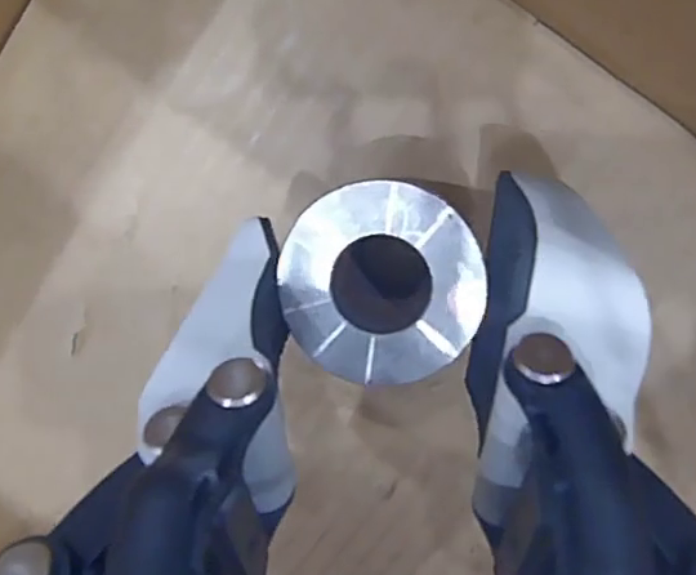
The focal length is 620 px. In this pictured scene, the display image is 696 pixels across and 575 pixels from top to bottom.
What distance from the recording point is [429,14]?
14.8 centimetres

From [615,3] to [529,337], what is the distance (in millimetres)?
64

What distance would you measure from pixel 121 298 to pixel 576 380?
0.438 feet

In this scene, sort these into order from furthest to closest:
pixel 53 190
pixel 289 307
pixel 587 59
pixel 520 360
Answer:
pixel 53 190 → pixel 587 59 → pixel 289 307 → pixel 520 360

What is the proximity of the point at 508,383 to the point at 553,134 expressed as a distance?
0.085m

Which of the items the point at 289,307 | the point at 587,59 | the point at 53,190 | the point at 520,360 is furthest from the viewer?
the point at 53,190

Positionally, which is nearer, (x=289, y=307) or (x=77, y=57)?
(x=289, y=307)

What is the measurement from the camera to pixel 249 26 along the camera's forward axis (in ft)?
0.516

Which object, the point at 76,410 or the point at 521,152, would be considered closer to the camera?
the point at 521,152

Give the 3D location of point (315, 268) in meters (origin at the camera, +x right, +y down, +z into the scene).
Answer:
(-0.006, -0.002, 0.110)

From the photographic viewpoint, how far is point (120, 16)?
16.3 centimetres

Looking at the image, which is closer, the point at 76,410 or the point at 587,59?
the point at 587,59

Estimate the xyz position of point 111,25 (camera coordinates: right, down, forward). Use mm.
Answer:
(-65, -69, 164)

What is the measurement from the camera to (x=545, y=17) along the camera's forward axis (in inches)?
5.43

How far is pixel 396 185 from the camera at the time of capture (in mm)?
105

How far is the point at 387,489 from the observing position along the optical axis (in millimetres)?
178

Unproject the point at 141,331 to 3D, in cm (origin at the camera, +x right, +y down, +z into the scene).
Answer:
(-5.7, 1.3, 18.1)

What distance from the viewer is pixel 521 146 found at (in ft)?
0.497

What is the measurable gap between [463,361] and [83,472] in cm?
11.3

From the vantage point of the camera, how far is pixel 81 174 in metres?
0.174

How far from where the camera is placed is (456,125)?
0.503 ft

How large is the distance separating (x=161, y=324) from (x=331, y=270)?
0.282 ft
